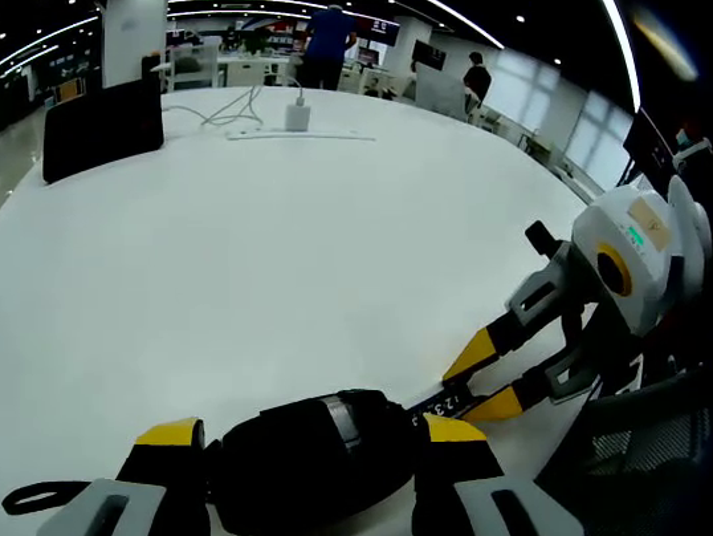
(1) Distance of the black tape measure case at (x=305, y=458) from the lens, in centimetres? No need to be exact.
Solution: roughly 7cm
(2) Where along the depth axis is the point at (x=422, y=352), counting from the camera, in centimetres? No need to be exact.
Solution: roughly 21cm
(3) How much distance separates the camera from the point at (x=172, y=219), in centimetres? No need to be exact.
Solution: roughly 24cm
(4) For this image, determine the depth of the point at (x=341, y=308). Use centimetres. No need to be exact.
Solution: roughly 22cm
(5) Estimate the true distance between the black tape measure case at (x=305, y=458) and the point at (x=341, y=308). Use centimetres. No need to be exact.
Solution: roughly 15cm
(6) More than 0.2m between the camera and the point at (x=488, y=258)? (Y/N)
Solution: Y
